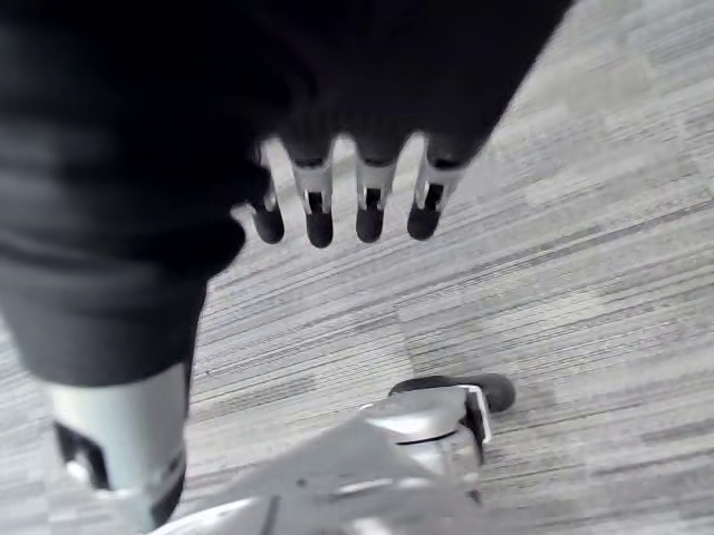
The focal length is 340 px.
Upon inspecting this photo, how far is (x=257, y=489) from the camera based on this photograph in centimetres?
13.7

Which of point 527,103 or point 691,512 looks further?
point 527,103

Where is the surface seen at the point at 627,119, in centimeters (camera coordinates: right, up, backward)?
(41.2, 24.1, -49.3)

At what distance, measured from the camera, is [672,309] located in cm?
44.4

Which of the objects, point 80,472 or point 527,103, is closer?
point 80,472

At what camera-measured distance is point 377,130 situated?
78 millimetres

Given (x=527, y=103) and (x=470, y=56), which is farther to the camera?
(x=527, y=103)

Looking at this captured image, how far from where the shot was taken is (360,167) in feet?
0.44

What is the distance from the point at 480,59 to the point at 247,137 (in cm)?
4.6

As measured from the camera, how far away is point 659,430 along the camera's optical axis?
1.414 feet

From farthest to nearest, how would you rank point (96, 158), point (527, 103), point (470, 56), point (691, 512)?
point (527, 103)
point (691, 512)
point (470, 56)
point (96, 158)

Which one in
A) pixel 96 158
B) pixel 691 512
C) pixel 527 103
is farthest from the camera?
pixel 527 103

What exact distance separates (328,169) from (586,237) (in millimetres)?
507

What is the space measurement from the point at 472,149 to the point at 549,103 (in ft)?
1.88

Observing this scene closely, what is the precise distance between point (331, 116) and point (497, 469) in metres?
0.56

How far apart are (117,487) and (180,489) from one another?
2.1cm

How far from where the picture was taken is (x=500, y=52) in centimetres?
6.1

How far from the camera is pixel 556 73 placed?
536 millimetres

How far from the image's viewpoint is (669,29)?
48.9 centimetres

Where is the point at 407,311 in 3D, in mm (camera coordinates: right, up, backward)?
(97, -51, -560)

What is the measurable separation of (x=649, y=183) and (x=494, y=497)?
503 millimetres

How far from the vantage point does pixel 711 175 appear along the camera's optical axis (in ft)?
1.47

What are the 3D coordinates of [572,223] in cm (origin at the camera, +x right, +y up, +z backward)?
(33.1, 8.6, -49.8)
